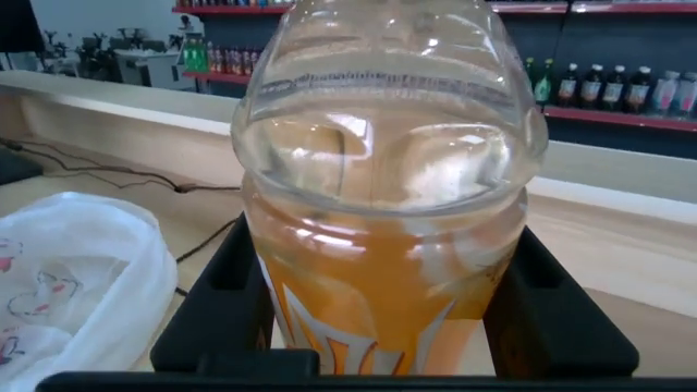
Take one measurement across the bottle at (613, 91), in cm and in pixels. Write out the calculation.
Real size ≈ 20.0 cm
Edge pixels: (610, 111), (618, 66)
Size in pixels = √((618 - 610)² + (111 - 66)²) = 46 px
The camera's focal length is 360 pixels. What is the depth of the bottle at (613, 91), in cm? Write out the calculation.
Distance from the camera = focal length × real size / size in pixels = 360 × 20.0 / 46 = 156.5 cm
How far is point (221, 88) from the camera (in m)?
2.510
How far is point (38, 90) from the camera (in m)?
0.743
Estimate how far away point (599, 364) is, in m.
0.064
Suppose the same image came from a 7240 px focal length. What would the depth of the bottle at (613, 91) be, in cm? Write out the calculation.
Distance from the camera = focal length × real size / size in pixels = 7240 × 20.0 / 46 = 3147.8 cm
